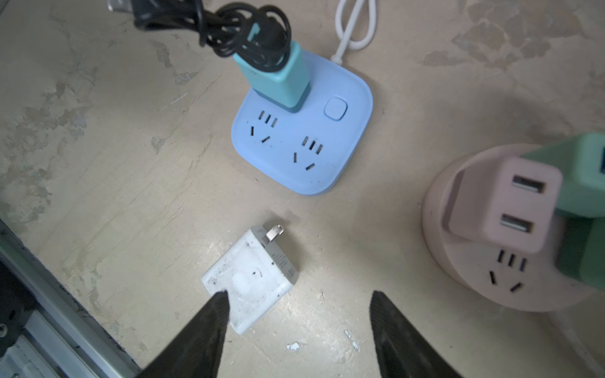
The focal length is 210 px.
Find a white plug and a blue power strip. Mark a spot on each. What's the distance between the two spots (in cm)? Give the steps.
White plug: pixel (255, 272), depth ~ 16.4 cm
Blue power strip: pixel (299, 146), depth ~ 16.8 cm
Offset in the image plane ~ 9.7 cm
Depth offset = 16.8 - 16.4 = 0.4 cm
Straight-line distance = sqrt(offset in the image plane**2 + depth offset**2) = sqrt(9.7**2 + 0.4**2) = 9.7 cm
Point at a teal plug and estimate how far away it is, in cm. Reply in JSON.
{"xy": [284, 87], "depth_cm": 13.5}
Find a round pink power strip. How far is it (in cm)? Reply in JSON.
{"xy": [517, 278], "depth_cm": 13.6}
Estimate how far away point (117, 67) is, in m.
0.243
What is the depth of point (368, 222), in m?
0.184
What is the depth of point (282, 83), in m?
0.130
